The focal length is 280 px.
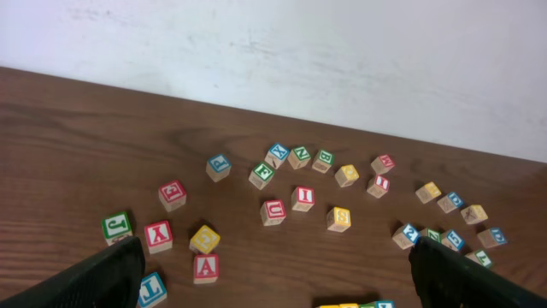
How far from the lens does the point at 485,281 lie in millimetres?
64

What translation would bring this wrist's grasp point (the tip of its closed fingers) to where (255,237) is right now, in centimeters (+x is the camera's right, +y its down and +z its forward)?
(-3.0, 9.7, 34.1)

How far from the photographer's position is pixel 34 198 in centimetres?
37.5

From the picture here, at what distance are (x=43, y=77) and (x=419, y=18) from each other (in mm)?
656

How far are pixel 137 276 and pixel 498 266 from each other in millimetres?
696

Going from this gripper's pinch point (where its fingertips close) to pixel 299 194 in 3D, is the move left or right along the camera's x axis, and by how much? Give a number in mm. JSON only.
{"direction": "right", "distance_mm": 41}

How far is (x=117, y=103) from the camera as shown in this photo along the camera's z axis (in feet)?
1.651

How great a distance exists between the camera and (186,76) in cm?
52.0

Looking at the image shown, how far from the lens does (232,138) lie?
1.758ft

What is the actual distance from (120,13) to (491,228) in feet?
2.586

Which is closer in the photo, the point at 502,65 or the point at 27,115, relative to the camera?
the point at 27,115

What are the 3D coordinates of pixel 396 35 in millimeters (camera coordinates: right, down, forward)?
(207, -204, 474)

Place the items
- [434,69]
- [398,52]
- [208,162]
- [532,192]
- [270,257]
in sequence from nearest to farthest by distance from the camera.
[270,257], [208,162], [398,52], [434,69], [532,192]

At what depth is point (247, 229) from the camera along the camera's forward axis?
439 mm

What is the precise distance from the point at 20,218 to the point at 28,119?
17.2cm

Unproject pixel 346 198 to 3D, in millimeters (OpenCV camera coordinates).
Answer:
(136, 85, 533)

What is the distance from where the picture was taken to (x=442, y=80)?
560 millimetres

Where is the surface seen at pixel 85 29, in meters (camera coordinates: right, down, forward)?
(-0.302, -0.199, 0.438)

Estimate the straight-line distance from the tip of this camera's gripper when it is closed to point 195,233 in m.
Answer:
0.348

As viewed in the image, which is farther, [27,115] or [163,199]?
[27,115]

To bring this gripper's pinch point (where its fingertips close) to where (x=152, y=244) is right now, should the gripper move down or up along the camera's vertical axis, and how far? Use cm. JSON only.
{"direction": "down", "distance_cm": 8.2}

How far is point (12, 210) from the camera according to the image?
1.177 ft

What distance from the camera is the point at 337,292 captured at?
0.424 metres

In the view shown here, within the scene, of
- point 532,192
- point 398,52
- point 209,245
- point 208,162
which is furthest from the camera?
point 532,192

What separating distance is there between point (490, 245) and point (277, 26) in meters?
0.594

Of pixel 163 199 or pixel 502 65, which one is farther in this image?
pixel 502 65

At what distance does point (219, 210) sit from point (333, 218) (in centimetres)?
19.0
